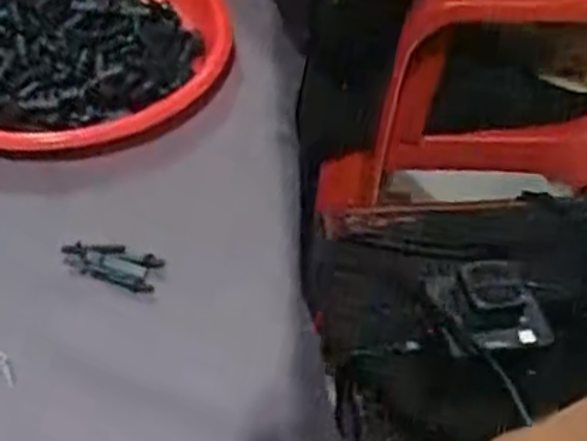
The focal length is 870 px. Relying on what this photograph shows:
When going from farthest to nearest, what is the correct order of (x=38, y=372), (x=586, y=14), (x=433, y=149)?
(x=433, y=149) → (x=586, y=14) → (x=38, y=372)

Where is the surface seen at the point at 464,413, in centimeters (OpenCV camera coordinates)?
(11.4, 12.9, 59.1)

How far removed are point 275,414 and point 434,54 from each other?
395mm

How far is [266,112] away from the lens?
64.4 cm

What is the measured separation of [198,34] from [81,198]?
170 millimetres

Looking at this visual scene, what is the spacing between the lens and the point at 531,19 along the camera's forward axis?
650mm

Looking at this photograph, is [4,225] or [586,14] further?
[586,14]

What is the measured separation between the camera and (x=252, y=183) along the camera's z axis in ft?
1.743

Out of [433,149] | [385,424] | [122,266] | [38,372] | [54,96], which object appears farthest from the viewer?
[433,149]

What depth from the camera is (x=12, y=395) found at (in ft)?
1.317

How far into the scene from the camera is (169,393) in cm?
40.7

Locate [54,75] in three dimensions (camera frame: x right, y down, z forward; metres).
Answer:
(-0.148, -0.090, 0.532)

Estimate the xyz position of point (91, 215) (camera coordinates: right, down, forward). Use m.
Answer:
(-0.113, -0.003, 0.480)

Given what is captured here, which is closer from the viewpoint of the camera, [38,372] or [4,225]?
[38,372]

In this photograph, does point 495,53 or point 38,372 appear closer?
point 38,372

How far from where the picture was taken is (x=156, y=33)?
585 millimetres

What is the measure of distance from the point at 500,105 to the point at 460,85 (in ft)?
0.181

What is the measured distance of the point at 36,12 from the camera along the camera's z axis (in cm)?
56.1

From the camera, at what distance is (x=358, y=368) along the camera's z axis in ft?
1.981

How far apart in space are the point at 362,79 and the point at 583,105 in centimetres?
20.2

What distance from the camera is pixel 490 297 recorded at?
624 millimetres

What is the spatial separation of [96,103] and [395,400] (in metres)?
0.282

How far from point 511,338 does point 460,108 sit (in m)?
0.266
